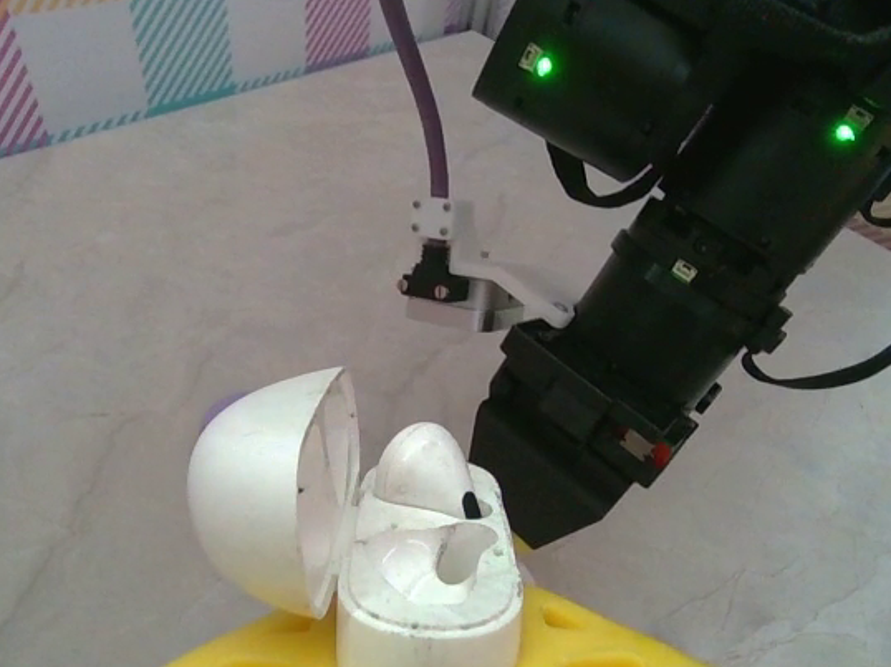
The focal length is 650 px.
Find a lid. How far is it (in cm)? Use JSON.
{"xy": [274, 467], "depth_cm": 6.4}
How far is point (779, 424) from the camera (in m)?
0.405
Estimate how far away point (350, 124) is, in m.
0.573
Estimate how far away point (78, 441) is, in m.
0.327
